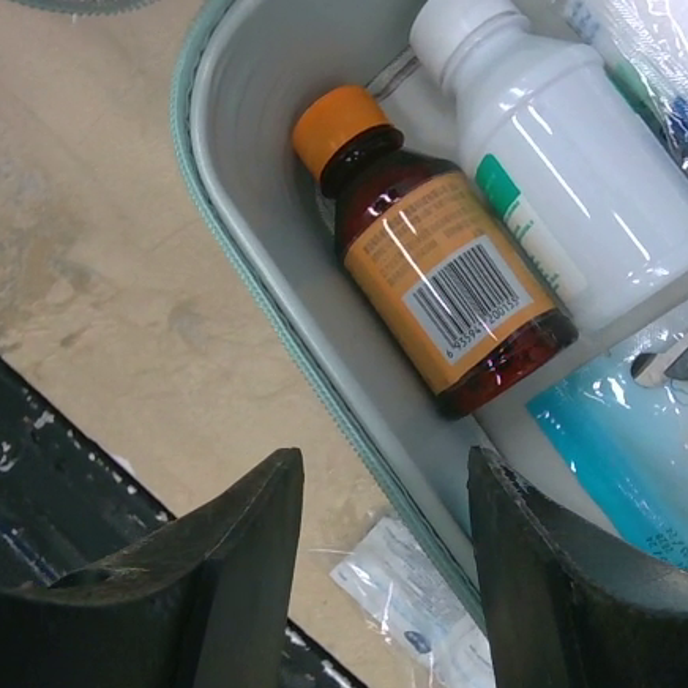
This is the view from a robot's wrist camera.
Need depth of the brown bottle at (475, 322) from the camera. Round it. Roughly 0.16 m from the viewpoint.
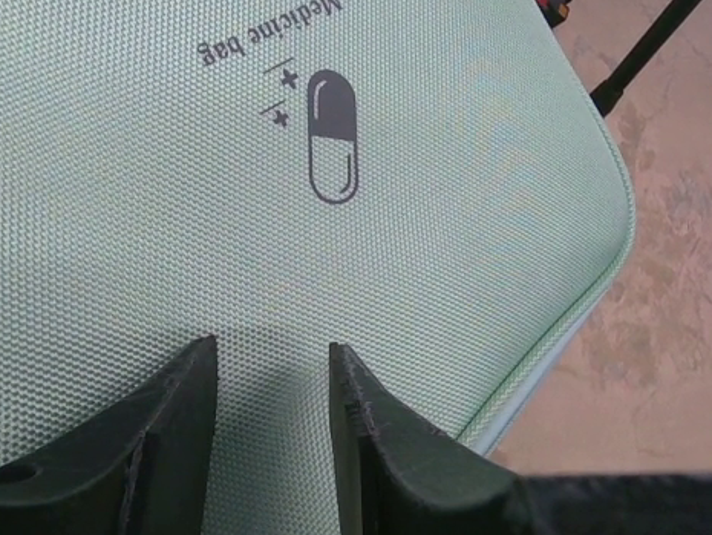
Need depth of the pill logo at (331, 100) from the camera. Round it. Roughly 0.17 m from the viewpoint.
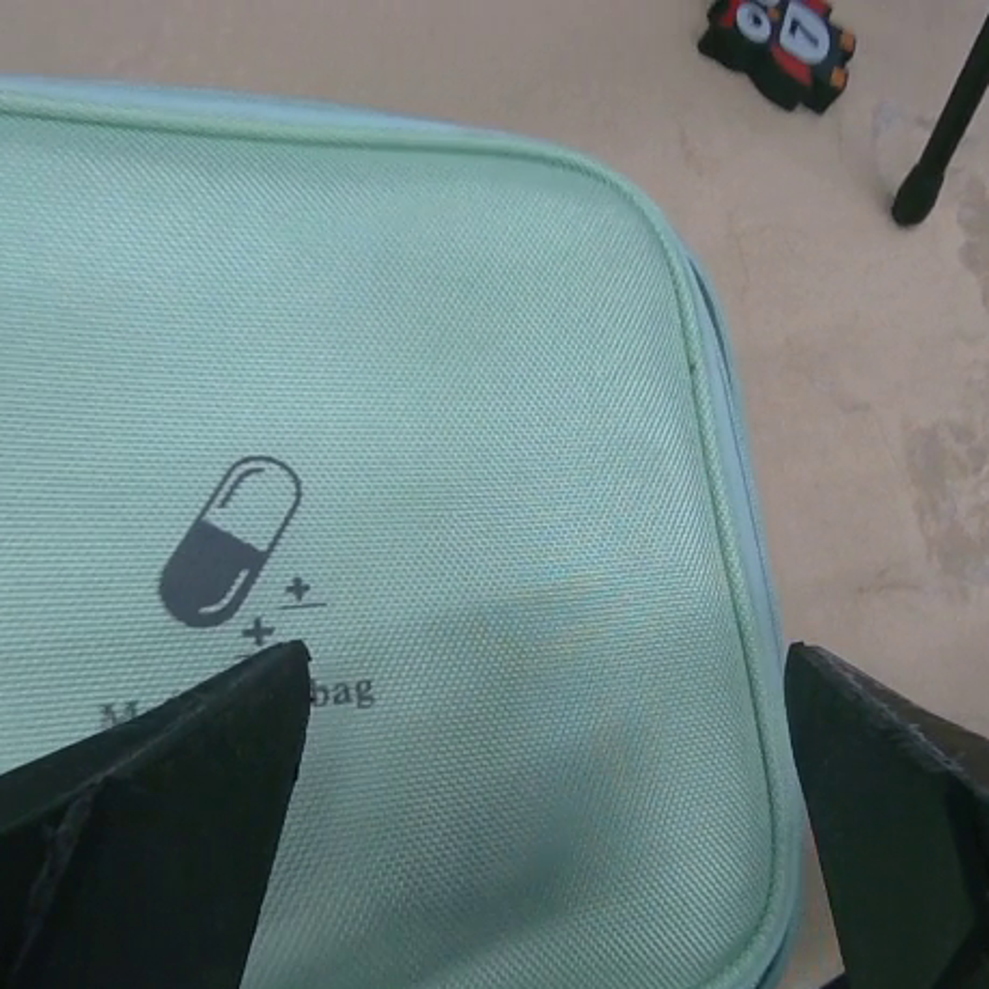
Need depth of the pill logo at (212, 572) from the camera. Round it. Roughly 0.17 m from the viewpoint.
